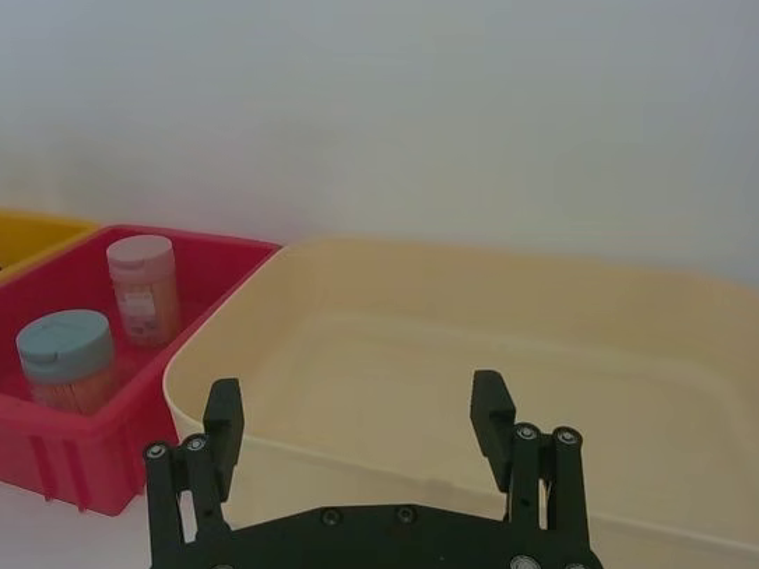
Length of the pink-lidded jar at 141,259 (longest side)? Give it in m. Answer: 0.090 metres
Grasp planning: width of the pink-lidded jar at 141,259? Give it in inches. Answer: 1.7 inches
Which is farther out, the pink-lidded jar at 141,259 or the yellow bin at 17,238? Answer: the yellow bin
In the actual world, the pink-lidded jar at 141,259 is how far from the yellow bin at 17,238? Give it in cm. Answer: 21.5 centimetres
